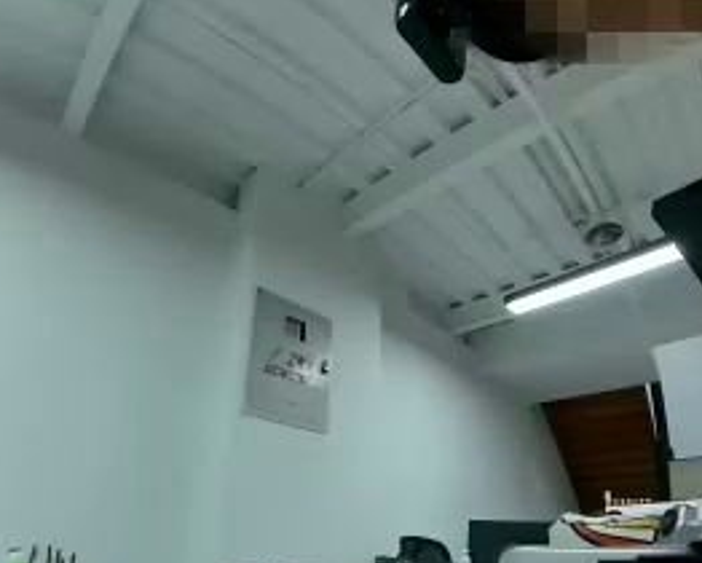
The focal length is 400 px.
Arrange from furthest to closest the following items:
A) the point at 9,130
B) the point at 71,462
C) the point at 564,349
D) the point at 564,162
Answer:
the point at 564,349 → the point at 564,162 → the point at 9,130 → the point at 71,462

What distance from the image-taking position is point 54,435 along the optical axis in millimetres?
1116

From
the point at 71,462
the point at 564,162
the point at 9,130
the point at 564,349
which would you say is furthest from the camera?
the point at 564,349

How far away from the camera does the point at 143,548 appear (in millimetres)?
1176

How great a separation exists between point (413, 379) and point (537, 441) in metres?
2.715

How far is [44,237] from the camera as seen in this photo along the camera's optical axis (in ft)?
4.472

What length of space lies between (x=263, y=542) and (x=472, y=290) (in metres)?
2.652

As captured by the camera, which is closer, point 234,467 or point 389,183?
point 234,467

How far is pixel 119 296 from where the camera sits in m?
1.520

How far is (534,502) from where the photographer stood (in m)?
4.089

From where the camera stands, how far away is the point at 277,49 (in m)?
1.668

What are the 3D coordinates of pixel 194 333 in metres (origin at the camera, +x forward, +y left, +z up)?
(1.720, 0.700, -0.221)

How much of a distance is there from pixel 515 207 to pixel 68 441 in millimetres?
2679

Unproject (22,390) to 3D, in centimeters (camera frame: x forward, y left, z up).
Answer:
(109.5, 115.1, -34.2)

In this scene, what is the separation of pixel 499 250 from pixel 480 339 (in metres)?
1.332

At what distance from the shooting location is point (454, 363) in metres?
3.549

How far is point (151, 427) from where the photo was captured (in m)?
1.407

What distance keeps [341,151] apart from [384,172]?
0.943 ft

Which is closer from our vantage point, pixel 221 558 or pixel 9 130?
pixel 221 558

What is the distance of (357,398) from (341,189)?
1.203 meters

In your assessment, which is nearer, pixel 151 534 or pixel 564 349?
pixel 151 534

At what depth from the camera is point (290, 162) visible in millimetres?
2224

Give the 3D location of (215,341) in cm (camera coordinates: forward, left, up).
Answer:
(177.2, 61.6, -26.6)
